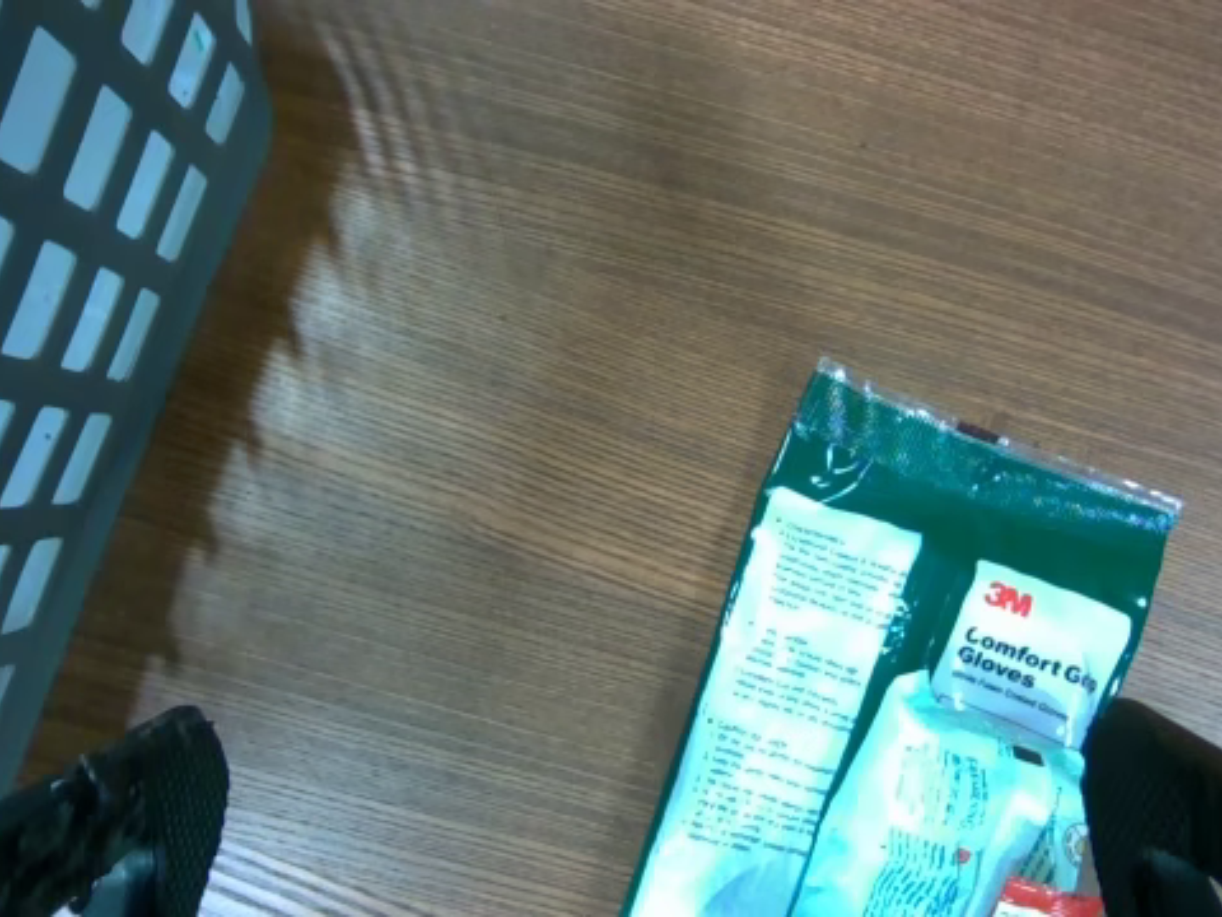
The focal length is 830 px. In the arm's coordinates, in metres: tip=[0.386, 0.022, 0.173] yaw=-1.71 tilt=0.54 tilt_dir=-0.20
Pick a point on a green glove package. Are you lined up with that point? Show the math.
Green glove package: pixel (945, 574)
Where the gripper would land: (632, 606)
Error right in the image ≈ 0.102 m
Error up in the image ≈ 0.012 m
Image right, in the arm's axes = (cos(yaw), sin(yaw)) = (cos(-1.71), sin(-1.71)) = (-0.139, -0.990)
Image up, in the arm's axes = (-sin(yaw), cos(yaw)) = (0.990, -0.139)
Move = error right × image right + error up × image up = 0.102 × (-0.139, -0.990) + 0.012 × (0.990, -0.139) = (-0.002, -0.103) m
Goal = tip + move = (0.386, 0.022) + (-0.002, -0.103) = (0.384, -0.081) m
Distance to move = √((-0.002)² + (-0.103)²) = 0.103 m
Lined up (within 0.02 m)? 0.103 ≥ 0.02, so no
